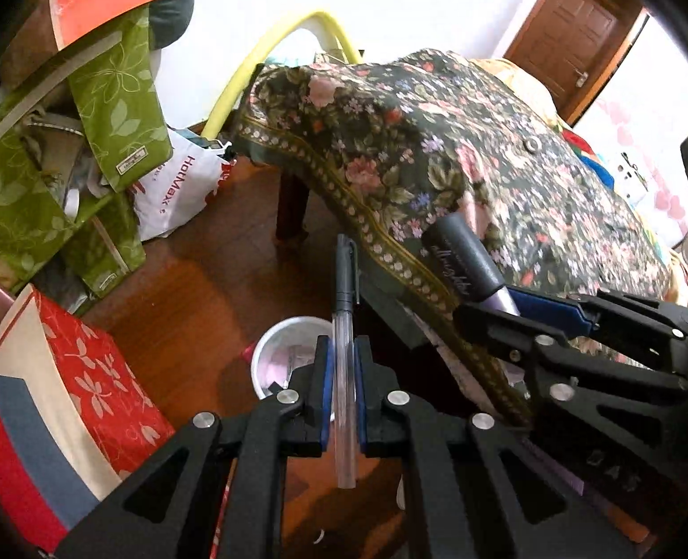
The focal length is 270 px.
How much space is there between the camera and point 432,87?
0.368m

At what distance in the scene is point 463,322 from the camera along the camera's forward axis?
0.113 metres

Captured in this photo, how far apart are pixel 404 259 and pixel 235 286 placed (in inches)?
18.14

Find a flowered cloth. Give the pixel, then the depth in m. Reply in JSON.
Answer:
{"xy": [456, 167], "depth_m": 0.277}

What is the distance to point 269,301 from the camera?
0.647 m

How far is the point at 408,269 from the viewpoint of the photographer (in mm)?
347

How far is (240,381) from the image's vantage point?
0.549 m

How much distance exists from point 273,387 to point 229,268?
0.322m

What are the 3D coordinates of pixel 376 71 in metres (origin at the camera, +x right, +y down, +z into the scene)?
(0.055, -0.350, 0.360)

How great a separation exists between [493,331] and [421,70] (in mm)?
522

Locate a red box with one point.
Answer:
(100, 381)

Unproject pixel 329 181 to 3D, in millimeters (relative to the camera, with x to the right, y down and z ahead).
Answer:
(-20, -142, 377)

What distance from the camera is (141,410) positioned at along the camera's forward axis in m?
0.371

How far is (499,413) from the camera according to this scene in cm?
36.6

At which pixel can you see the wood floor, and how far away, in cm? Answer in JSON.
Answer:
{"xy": [189, 274], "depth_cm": 61.9}

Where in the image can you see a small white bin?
(278, 345)

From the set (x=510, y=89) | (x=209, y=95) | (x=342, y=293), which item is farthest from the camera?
(x=209, y=95)

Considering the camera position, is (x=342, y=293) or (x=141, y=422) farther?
(x=141, y=422)

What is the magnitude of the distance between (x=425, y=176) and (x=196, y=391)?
60.4 cm

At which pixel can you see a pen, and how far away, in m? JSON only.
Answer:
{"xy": [345, 309], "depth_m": 0.130}

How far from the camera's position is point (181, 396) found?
1.617 ft

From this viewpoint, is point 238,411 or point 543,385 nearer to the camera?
point 543,385
